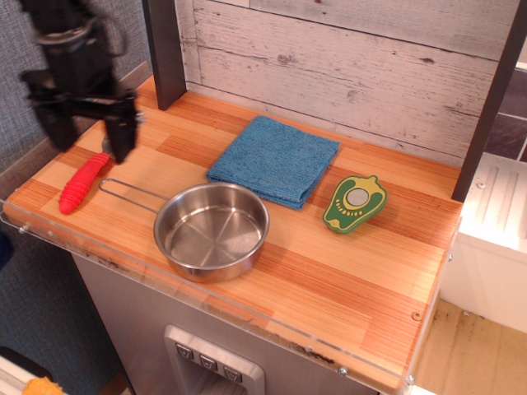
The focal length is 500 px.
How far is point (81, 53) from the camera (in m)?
0.36
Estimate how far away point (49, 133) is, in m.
0.42
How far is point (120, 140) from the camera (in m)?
0.39
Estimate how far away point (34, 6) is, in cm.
33.4
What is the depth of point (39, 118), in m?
0.41
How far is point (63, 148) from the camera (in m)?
0.43
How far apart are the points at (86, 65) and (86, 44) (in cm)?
1.5
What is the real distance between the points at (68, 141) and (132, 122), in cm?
8.2
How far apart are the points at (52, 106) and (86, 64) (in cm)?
5.9
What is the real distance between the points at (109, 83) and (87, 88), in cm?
1.7
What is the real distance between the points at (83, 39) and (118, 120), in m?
0.06
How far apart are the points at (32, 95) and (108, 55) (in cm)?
7.0
